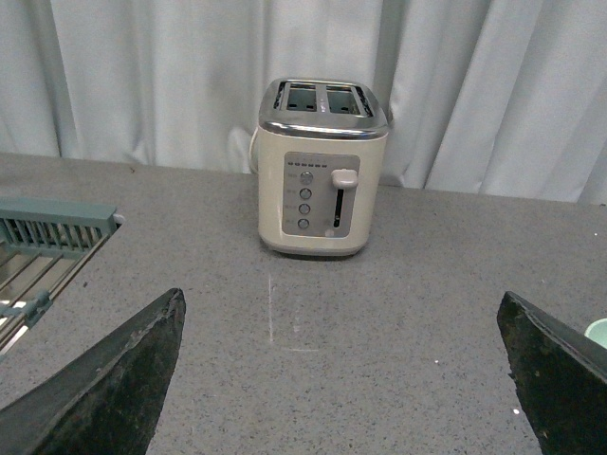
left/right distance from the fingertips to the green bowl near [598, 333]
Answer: 27.4 cm right
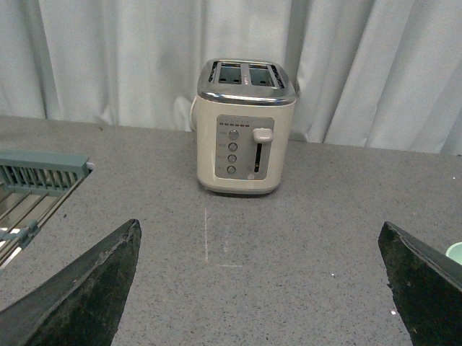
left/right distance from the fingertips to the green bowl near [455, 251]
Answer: 27.5 cm right
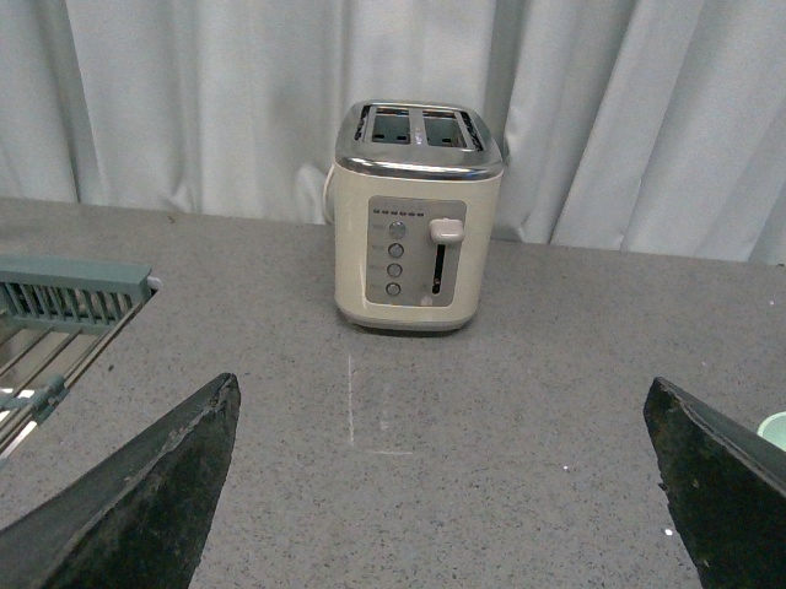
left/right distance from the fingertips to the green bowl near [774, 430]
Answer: 27.3 cm right
